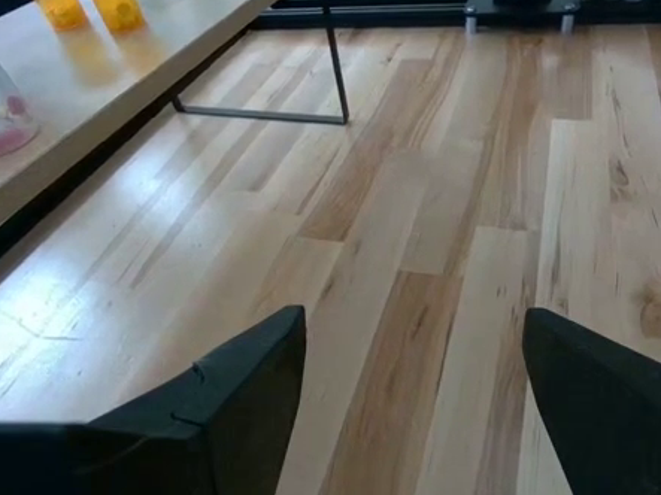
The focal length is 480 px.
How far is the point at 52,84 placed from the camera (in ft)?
0.857

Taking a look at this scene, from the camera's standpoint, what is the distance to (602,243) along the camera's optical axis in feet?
0.971

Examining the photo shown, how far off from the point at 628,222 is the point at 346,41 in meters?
0.427

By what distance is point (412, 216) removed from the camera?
0.352 m

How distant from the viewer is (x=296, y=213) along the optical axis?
0.381m

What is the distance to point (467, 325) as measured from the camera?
0.276m

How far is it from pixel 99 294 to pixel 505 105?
37.3cm

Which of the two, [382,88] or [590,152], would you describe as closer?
[590,152]

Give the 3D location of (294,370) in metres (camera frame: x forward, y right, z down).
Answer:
(0.094, -0.007, 0.024)

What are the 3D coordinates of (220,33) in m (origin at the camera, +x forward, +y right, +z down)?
(0.289, -0.064, -0.125)

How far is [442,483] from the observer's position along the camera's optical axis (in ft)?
0.719

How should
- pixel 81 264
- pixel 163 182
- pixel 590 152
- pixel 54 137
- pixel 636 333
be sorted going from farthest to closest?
1. pixel 163 182
2. pixel 81 264
3. pixel 590 152
4. pixel 636 333
5. pixel 54 137

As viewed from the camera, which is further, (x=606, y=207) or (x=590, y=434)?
(x=606, y=207)

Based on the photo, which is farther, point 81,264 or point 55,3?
point 81,264

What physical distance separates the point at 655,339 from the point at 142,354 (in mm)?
300

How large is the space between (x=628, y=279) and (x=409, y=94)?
28.6 cm

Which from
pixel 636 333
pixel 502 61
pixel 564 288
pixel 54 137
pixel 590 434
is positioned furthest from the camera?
pixel 502 61

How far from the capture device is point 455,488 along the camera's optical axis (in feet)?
0.711

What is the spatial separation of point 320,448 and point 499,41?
18.97 inches

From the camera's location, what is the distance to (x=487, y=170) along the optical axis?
0.371 m

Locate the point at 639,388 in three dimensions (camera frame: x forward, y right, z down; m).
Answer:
(0.065, 0.044, 0.020)

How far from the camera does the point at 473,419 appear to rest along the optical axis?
237 mm

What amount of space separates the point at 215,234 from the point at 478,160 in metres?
0.217
